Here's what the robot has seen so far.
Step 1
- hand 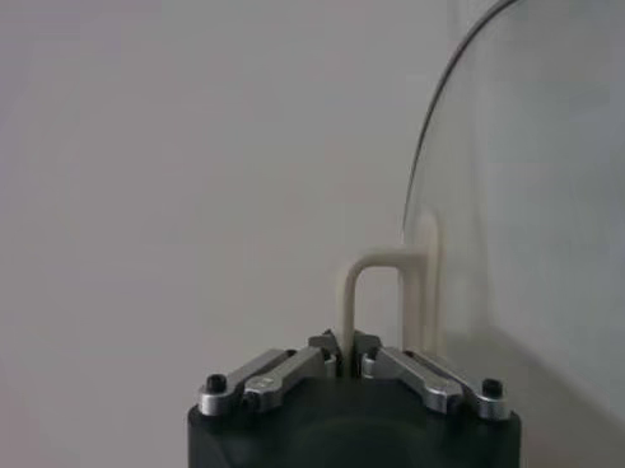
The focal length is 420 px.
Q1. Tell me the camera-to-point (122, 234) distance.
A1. It's 613 millimeters away.

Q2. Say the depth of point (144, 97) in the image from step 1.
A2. Its depth is about 589 millimeters.

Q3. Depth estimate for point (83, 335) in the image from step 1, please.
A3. Estimated at 634 millimeters.

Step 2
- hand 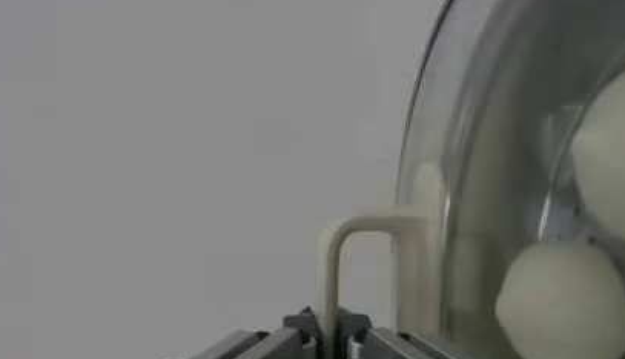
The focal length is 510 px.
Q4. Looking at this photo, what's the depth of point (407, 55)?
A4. That's 490 millimeters.

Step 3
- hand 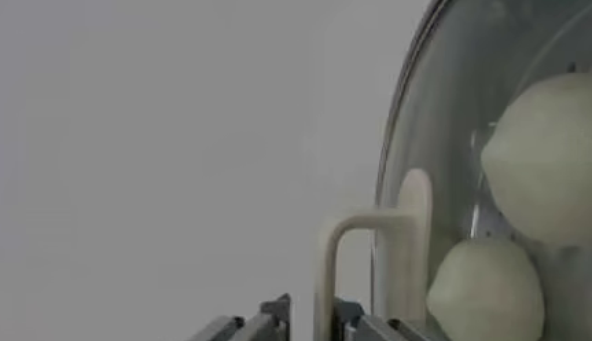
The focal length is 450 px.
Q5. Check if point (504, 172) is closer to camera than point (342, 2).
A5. Yes

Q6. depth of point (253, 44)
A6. About 481 millimeters.

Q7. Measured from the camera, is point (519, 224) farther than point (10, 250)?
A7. No

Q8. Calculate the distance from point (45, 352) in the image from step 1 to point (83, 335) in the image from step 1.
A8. That's roughly 70 millimeters.

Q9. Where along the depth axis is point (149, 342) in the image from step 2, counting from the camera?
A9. Roughly 489 millimeters.

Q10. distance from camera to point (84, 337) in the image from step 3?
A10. The depth is 483 millimeters.

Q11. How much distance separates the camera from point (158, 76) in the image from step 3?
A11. About 484 millimeters from the camera.

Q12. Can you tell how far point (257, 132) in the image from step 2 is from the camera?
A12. 501 millimeters.

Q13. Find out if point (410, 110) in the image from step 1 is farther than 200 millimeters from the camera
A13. Yes

